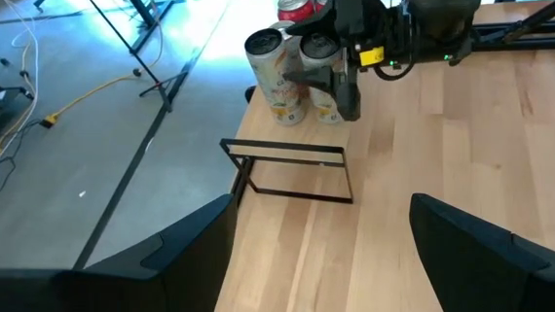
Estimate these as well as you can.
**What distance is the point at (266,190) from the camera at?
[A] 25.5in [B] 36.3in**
A

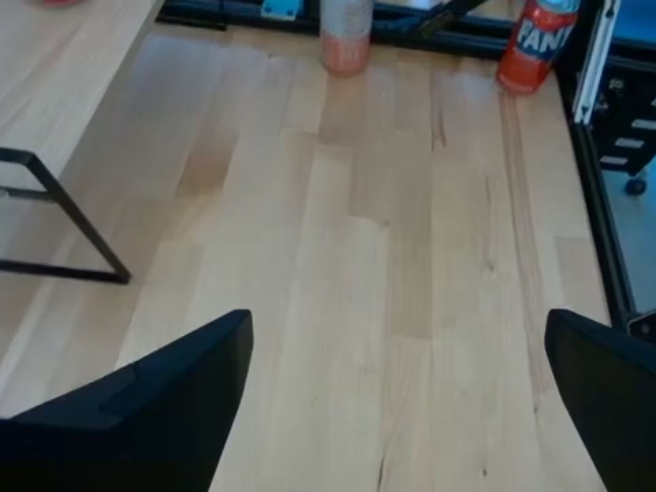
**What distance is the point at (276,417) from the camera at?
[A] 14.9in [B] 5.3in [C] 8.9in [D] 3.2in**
A

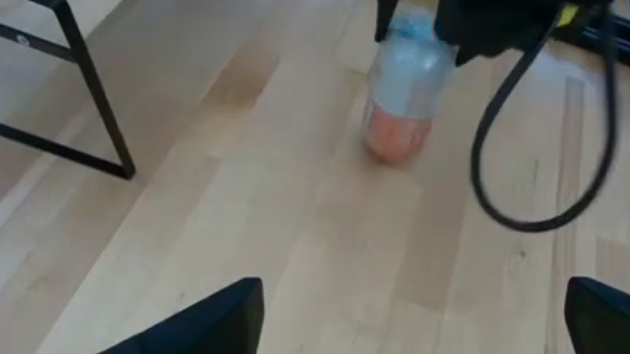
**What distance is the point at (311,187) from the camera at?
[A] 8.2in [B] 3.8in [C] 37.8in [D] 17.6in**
D

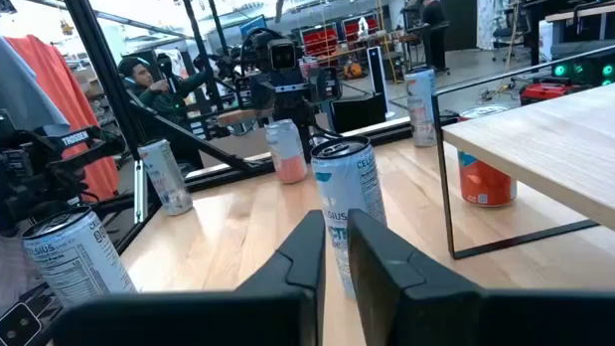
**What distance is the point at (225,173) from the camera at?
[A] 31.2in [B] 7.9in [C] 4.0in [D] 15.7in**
A

